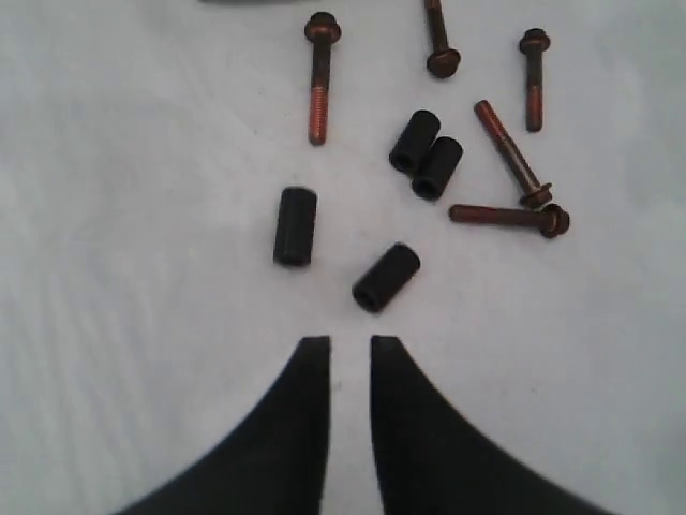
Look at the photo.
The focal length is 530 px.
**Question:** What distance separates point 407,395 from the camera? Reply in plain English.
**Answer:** The depth of point 407,395 is 89 millimetres.

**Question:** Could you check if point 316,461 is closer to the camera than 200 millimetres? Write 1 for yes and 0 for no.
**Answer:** 1

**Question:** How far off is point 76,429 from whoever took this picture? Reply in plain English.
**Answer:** From the lens, point 76,429 is about 197 millimetres away.

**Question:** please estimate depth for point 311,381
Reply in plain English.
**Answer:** From where the picture was taken, point 311,381 is about 94 millimetres away.

